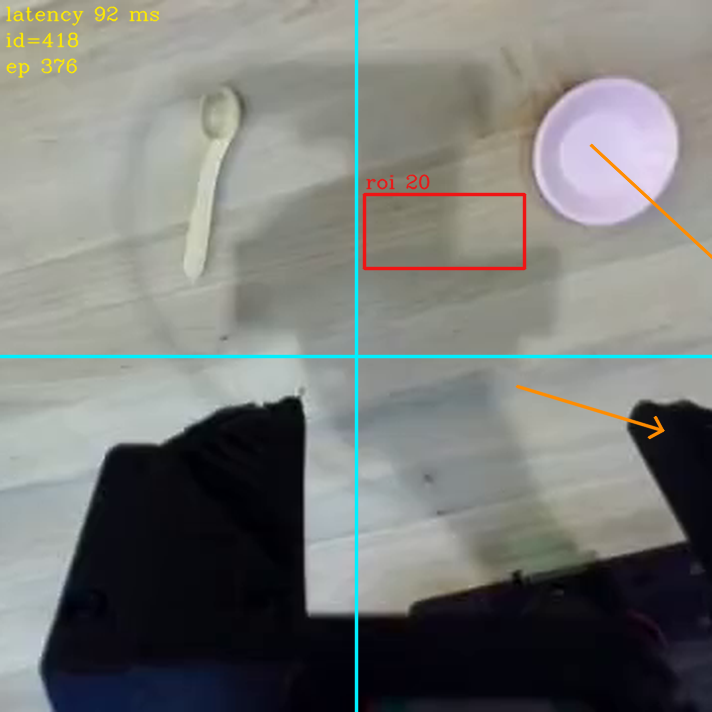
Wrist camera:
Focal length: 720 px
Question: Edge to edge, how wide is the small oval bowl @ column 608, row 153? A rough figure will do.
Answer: Something like 8 cm.

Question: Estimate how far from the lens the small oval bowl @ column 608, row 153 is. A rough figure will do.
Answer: I'd say 41 cm.

